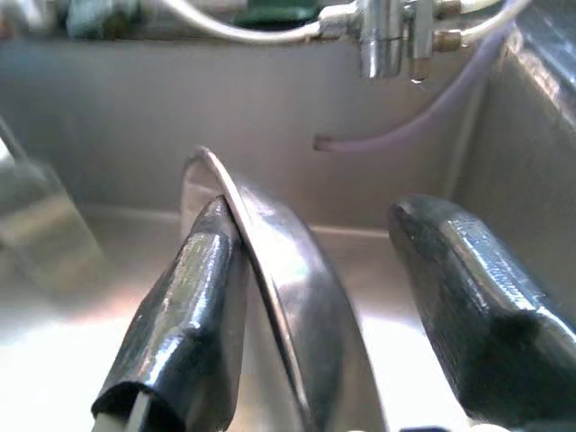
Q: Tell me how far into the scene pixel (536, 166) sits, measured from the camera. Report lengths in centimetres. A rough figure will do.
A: Estimated at 19 centimeters.
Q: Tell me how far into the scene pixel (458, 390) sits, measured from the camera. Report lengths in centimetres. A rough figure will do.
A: Estimated at 7 centimeters.
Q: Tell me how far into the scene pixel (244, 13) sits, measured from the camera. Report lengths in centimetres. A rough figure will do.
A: Estimated at 29 centimeters.
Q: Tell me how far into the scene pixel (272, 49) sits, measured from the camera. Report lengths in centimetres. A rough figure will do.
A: Estimated at 30 centimeters.
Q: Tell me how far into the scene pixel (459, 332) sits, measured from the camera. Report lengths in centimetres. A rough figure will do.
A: Estimated at 6 centimeters.
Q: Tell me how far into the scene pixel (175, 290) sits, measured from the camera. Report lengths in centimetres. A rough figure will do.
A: Estimated at 6 centimeters.
